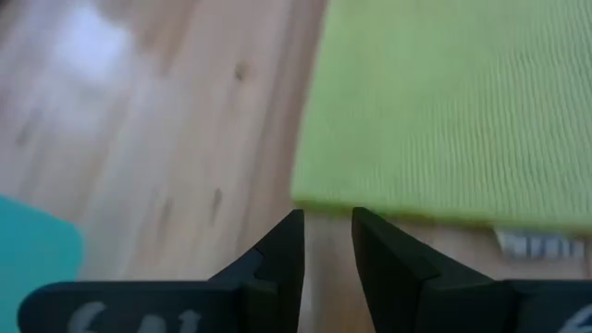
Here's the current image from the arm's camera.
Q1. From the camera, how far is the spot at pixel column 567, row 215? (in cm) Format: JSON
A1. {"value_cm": 9.7}

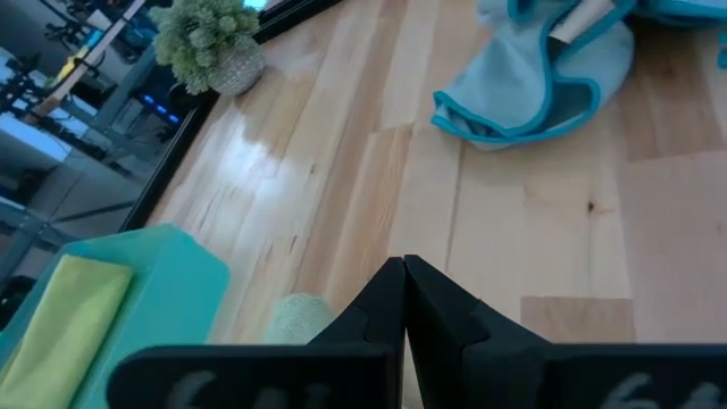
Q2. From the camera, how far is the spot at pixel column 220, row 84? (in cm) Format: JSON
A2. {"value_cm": 51.6}

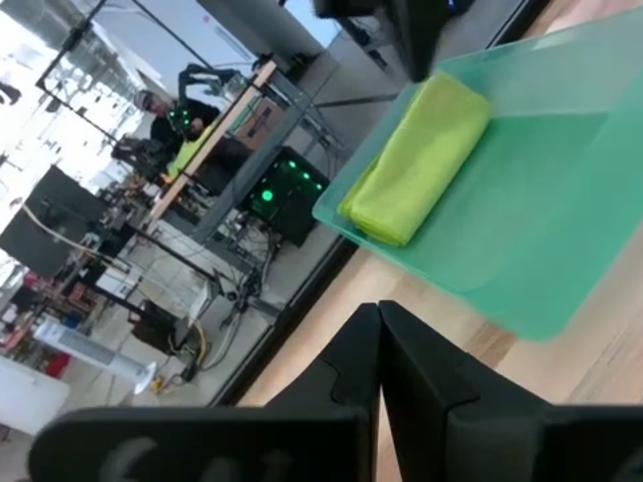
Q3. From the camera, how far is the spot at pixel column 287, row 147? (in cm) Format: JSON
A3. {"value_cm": 276.8}

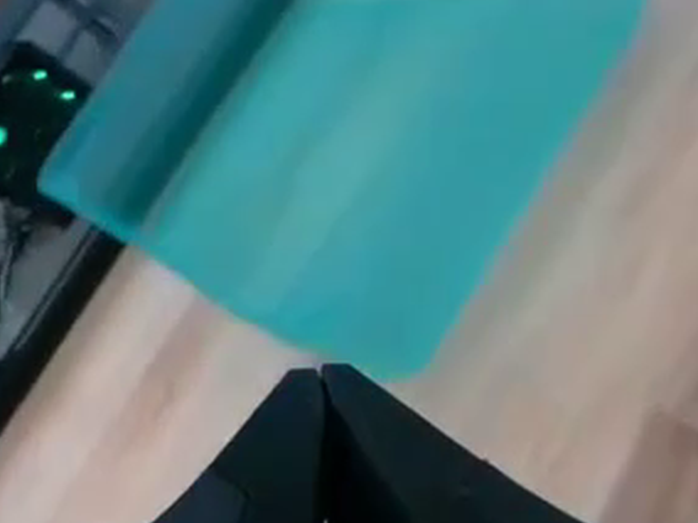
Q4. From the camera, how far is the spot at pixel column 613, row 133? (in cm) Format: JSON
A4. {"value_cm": 27.5}

